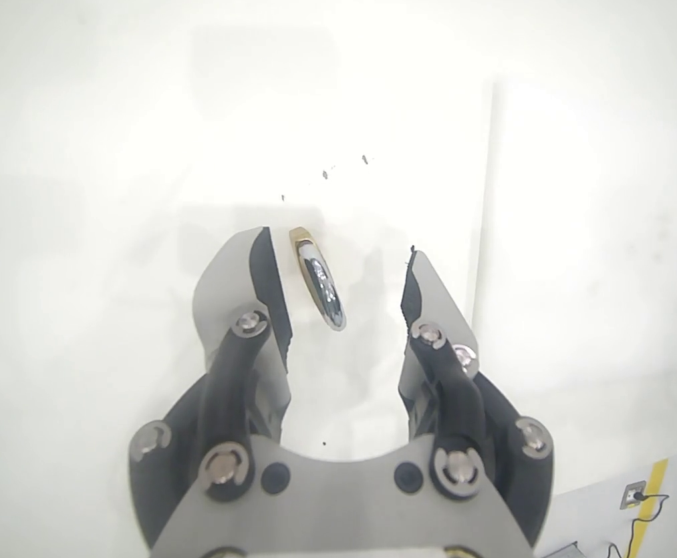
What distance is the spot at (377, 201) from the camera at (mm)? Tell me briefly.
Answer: The camera is separated from the spot at (377, 201) by 171 mm.
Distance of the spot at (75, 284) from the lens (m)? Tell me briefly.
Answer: The distance from the camera to the spot at (75, 284) is 0.150 m.
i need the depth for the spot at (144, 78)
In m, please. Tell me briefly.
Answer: The distance between the lens and the spot at (144, 78) is 0.137 m.
